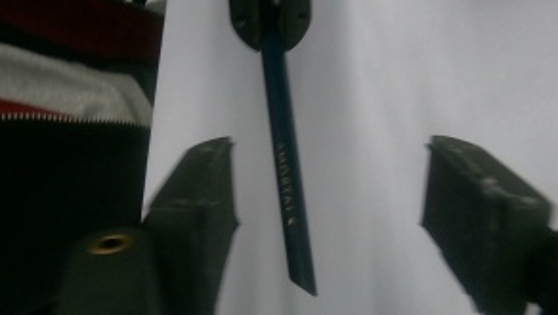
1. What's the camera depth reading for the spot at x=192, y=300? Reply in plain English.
From the viewpoint of this photo, the spot at x=192, y=300 is 7.6 centimeters away.
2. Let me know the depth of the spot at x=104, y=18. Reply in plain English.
Along the camera's viewing axis, the spot at x=104, y=18 is 33.3 centimeters out.
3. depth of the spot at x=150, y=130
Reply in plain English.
The spot at x=150, y=130 is at a depth of 24.5 centimeters.
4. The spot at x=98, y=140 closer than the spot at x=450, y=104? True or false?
False
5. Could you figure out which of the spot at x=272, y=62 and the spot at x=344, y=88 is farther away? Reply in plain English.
Of the spot at x=272, y=62 and the spot at x=344, y=88, the one sitting further away is the spot at x=344, y=88.
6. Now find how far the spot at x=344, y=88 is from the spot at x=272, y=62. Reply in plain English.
The direct distance between the spot at x=272, y=62 and the spot at x=344, y=88 works out to 8.7 centimeters.
